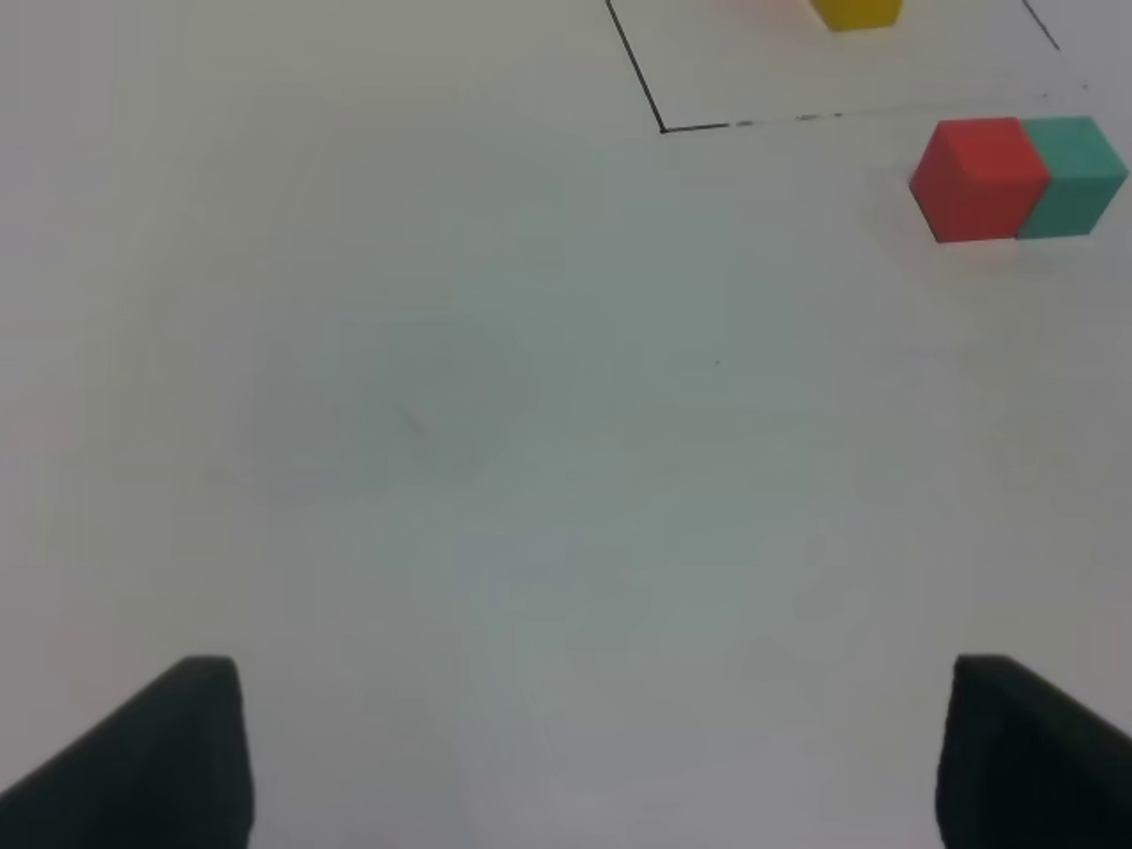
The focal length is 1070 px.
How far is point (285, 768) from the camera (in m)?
0.328
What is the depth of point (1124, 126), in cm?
53.4
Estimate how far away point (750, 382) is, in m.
0.427
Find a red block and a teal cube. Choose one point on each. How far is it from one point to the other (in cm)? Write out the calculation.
Red block: pixel (980, 181), depth ≈ 45.4 cm
Teal cube: pixel (1086, 168), depth ≈ 46.0 cm
Gap across the image ≈ 4.7 cm
Depth gap = 46.0 − 45.4 = 0.6 cm
Distance = √(gap across the image² + depth gap²) = √(4.7² + 0.6²) = 4.7 cm
